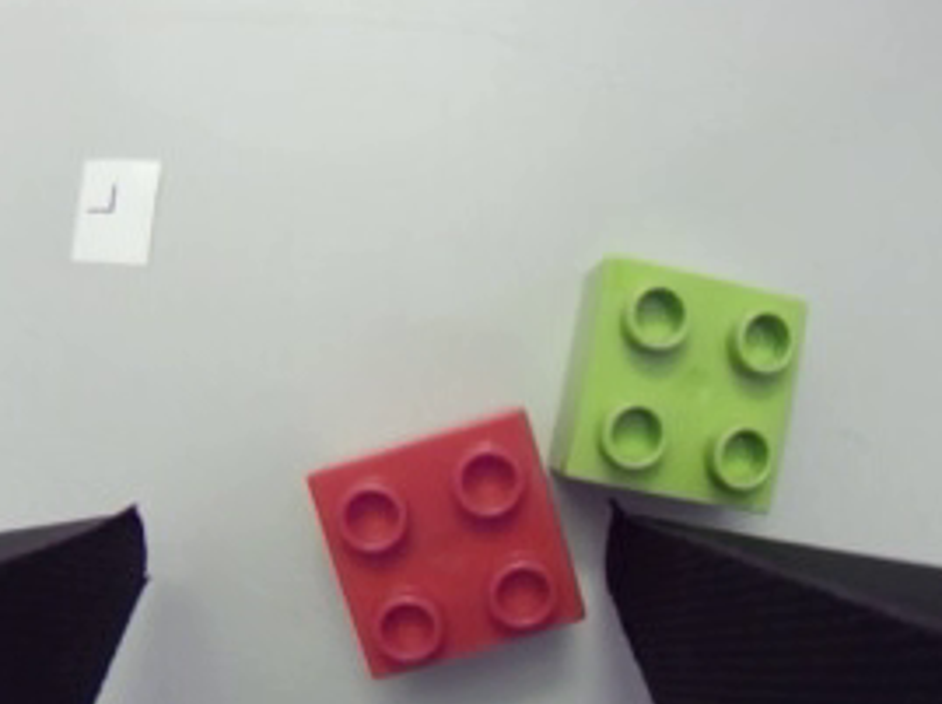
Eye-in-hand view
Operator: If this photo were rotated 90 degrees clockwise, would the lime brick at pixel x=691, y=383 be below or above the red brick at pixel x=449, y=541?
Robot: Below
Operator: Of the lime brick at pixel x=691, y=383 or the red brick at pixel x=449, y=541, which one would someone be wrong to call the one on the left in this photo?
Robot: The lime brick
